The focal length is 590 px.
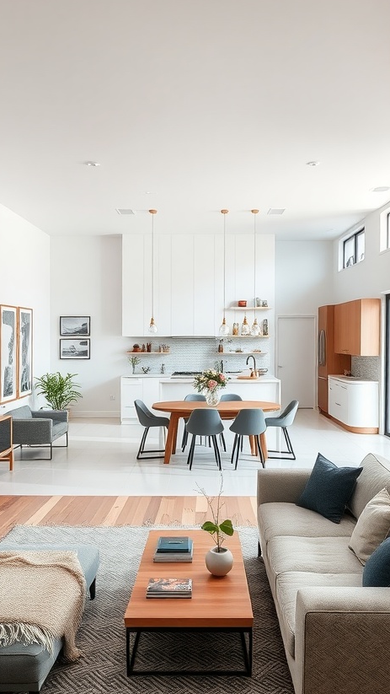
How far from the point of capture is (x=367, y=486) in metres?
3.34

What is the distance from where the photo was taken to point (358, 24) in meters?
3.53

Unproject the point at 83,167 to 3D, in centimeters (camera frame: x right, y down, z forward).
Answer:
(-119, -192, 638)

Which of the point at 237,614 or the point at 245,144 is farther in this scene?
the point at 245,144

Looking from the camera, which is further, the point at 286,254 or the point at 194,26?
the point at 286,254

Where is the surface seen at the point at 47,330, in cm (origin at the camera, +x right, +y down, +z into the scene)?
(-266, -29, 1063)

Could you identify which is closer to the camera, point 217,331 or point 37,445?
point 37,445

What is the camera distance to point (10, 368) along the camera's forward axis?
831cm

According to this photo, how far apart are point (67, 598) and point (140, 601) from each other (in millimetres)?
334

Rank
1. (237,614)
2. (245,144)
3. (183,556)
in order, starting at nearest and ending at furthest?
1. (237,614)
2. (183,556)
3. (245,144)

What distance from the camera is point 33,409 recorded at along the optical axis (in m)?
9.56

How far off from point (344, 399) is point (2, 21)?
728cm

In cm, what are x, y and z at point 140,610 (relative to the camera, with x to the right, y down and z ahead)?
(-24, 115, 254)

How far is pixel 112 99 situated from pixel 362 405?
608 centimetres

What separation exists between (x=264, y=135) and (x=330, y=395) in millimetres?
5921

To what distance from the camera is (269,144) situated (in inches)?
222

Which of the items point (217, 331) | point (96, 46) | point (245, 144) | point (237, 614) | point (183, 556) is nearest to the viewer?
point (237, 614)

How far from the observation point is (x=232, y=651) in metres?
2.79

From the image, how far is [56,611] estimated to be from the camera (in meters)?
2.50

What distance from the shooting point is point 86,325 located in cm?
1082

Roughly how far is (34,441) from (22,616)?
4.89 metres

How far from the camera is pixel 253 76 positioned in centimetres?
421

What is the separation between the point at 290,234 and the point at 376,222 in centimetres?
221
